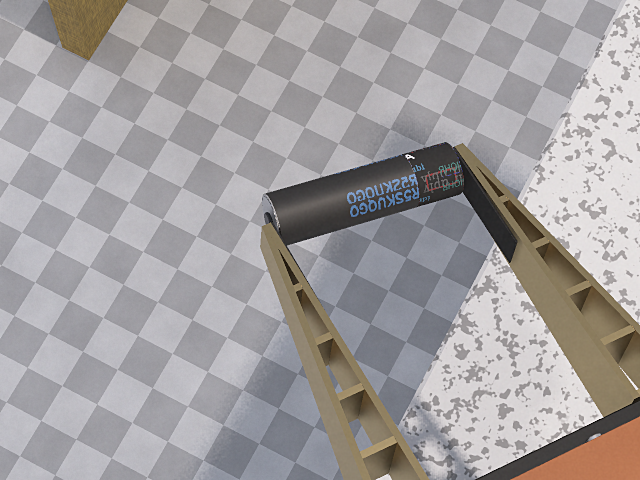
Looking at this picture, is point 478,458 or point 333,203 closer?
point 333,203

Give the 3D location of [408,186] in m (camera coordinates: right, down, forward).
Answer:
(0.029, -0.017, 0.541)

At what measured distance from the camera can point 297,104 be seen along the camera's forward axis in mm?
1653

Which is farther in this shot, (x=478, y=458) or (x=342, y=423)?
(x=478, y=458)

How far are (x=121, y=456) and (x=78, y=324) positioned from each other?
136 millimetres

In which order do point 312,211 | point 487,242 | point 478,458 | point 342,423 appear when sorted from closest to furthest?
point 342,423 → point 312,211 → point 478,458 → point 487,242

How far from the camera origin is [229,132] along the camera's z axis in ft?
5.388

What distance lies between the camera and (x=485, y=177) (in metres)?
0.546

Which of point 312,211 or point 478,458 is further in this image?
point 478,458

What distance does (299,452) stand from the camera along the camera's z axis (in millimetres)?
1529

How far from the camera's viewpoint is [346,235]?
1.605 meters

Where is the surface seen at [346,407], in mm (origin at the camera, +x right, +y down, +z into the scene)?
(8, 51, 504)

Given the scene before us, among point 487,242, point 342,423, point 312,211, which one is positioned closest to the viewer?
point 342,423

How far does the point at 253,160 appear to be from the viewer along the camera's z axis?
1632mm

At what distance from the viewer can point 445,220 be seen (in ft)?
5.284

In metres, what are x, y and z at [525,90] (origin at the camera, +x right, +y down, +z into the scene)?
(0.206, -0.150, 1.660)

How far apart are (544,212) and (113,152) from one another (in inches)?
39.28

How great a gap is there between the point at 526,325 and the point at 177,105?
1.025 m

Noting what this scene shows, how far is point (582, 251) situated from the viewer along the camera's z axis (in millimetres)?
679

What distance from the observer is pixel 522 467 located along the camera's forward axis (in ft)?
1.605

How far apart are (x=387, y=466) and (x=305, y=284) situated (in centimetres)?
6.2

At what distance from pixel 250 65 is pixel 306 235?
3.764 feet

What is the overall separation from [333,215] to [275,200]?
19 millimetres
